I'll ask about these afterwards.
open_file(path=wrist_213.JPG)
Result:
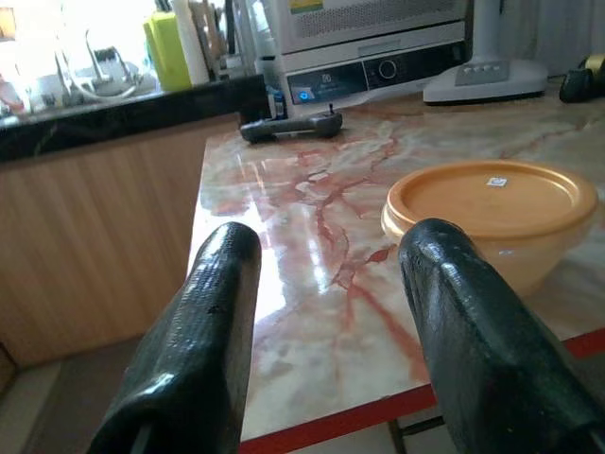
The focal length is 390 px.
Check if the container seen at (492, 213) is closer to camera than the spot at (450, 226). no
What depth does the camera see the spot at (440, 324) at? about 7.8cm
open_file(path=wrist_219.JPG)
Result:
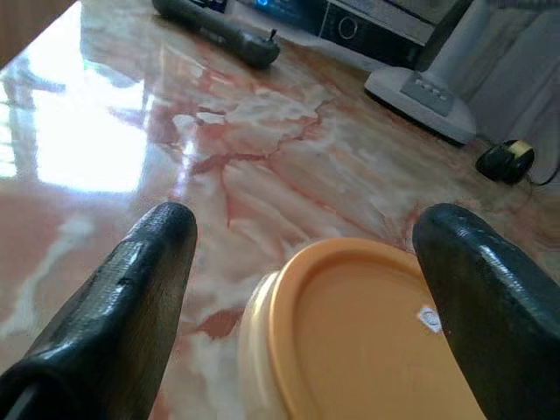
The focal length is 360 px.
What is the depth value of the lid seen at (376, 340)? about 14.7cm
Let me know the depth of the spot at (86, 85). about 30.4cm
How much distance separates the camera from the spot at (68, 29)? about 37.9cm
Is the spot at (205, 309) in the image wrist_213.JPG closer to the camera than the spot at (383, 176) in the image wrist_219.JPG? yes
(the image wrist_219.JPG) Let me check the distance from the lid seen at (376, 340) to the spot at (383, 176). about 29.3cm
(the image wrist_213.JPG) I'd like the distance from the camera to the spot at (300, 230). about 38.5cm
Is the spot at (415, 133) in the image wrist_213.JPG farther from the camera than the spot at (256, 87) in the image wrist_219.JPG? yes
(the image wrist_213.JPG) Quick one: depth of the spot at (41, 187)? about 113.0cm
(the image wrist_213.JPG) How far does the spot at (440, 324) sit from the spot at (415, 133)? about 60.7cm
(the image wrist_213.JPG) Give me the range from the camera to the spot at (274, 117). about 116.4cm
